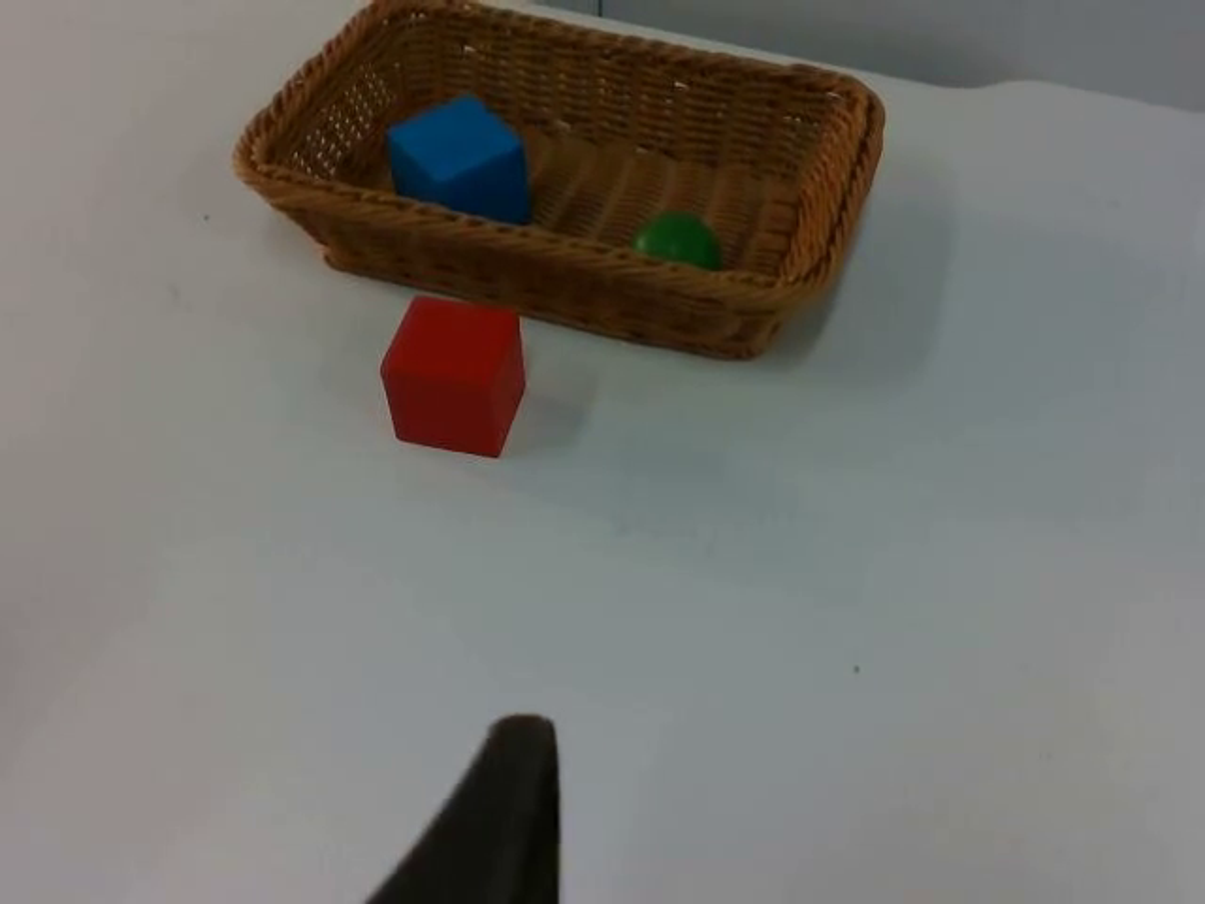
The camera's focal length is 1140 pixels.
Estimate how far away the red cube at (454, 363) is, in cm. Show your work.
Actual size ≈ 6.5 cm
Opposite edges: (440, 446), (466, 303)
Apparent size = √((466 − 440)² + (446 − 303)²) = 145 px
Distance from the camera = focal length × actual size / apparent size = 1140 × 6.5 / 145 = 51.1 cm
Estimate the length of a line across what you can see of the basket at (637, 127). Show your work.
Actual size ≈ 29.4 cm
Opposite edges: (258, 115), (851, 228)
Apparent size = √((851 − 258)² + (228 − 115)²) = 604 px
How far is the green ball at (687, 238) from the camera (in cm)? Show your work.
Actual size ≈ 3.7 cm
Opposite edges: (642, 228), (719, 246)
Apparent size = √((719 − 642)² + (246 − 228)²) = 79 px
Distance from the camera = focal length × actual size / apparent size = 1140 × 3.7 / 79 = 53.4 cm
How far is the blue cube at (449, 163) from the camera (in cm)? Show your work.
Actual size ≈ 6.6 cm
Opposite edges: (391, 170), (524, 156)
Apparent size = √((524 − 391)² + (170 − 156)²) = 134 px
Distance from the camera = focal length × actual size / apparent size = 1140 × 6.6 / 134 = 56.1 cm
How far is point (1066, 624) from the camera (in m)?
0.467
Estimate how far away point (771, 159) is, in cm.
62.8
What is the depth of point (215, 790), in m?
0.420
